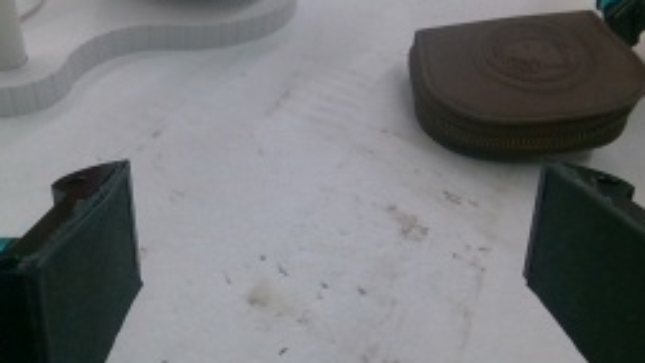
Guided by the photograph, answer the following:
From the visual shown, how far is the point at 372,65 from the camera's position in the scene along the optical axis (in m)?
0.337

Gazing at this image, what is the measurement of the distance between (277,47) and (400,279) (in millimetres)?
178

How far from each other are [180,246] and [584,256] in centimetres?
14.5

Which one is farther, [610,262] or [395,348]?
[395,348]

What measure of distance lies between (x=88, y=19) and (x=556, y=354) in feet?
0.885

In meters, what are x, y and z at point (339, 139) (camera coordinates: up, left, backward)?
(0.021, -0.008, -0.272)

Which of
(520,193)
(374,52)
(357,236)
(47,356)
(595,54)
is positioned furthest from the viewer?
(374,52)

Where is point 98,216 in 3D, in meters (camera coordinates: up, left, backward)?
(-0.005, 0.035, -0.083)

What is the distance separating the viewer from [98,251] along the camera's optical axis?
0.272ft

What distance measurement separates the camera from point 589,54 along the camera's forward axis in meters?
0.319

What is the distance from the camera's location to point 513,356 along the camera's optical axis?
0.635ft

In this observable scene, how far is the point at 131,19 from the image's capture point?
0.296 metres

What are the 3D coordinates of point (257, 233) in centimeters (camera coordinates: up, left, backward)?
(-2.0, 2.6, -21.4)

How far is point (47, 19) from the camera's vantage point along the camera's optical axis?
28.2cm

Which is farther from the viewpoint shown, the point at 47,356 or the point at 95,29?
the point at 95,29

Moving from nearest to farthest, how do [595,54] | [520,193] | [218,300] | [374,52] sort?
[218,300] → [520,193] → [595,54] → [374,52]

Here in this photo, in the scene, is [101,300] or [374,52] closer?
[101,300]

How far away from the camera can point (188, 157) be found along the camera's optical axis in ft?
0.788

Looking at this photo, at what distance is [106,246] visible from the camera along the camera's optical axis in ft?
0.283

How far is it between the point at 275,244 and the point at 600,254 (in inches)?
5.46

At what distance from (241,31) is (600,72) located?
198 mm

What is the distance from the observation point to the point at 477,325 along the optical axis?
0.658ft

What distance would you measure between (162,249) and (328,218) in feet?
0.225
